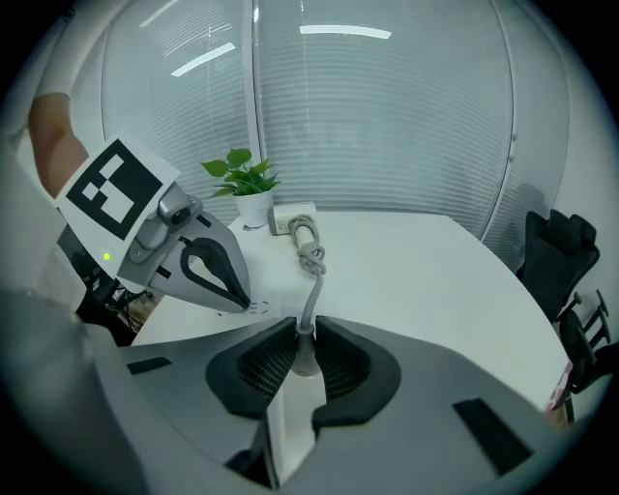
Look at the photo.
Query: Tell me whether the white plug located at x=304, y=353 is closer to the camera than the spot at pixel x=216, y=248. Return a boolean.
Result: True
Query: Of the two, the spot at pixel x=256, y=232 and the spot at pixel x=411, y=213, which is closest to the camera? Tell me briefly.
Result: The spot at pixel x=256, y=232, by the look of it.
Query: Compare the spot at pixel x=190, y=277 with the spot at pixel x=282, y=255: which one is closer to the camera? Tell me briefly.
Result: The spot at pixel x=190, y=277, by the look of it.
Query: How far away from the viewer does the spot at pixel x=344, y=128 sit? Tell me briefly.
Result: 37.3 cm, roughly.
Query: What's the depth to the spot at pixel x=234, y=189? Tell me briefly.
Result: 36.7 cm or so.
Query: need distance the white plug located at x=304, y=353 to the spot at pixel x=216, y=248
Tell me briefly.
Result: Estimated: 13.2 cm.
